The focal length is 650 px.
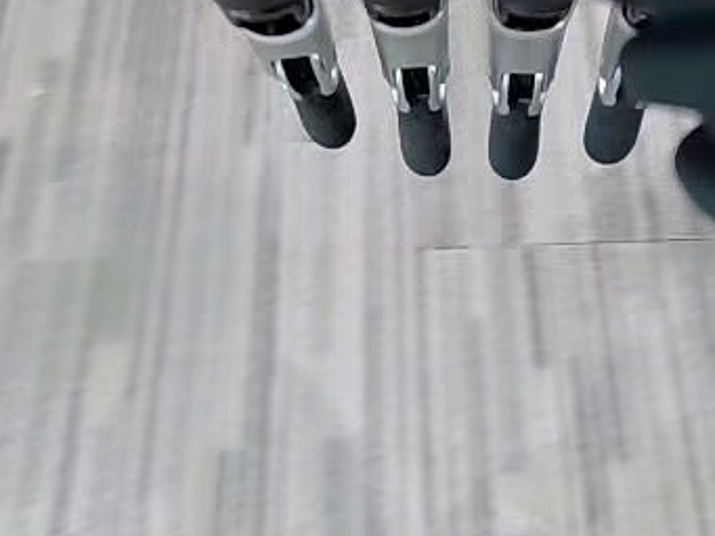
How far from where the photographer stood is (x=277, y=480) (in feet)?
1.893

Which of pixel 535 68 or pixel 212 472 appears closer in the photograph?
pixel 535 68

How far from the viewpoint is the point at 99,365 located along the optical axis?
0.617m

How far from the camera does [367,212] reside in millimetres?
636

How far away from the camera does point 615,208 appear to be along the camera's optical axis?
24.11 inches

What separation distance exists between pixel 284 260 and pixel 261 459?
0.175 m

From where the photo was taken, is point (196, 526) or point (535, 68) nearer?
point (535, 68)

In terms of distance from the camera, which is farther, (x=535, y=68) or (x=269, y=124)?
(x=269, y=124)

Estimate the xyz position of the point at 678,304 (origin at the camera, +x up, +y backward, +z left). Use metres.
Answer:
(-0.036, -0.581, -0.303)

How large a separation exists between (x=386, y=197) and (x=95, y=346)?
28.3 centimetres

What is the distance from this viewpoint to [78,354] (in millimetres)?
620

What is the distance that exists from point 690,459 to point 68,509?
0.520 meters

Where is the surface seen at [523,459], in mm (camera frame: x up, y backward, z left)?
(-167, -559, -144)

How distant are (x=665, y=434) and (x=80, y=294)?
533 millimetres

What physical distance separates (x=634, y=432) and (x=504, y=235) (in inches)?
8.50

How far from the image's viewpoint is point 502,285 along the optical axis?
1.980 ft

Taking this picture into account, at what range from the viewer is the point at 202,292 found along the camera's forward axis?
629mm

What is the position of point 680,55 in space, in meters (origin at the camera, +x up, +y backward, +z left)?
(0.021, -0.059, -0.031)

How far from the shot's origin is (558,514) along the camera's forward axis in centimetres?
54.3

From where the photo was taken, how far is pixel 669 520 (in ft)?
1.746

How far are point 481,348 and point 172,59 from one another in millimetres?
420
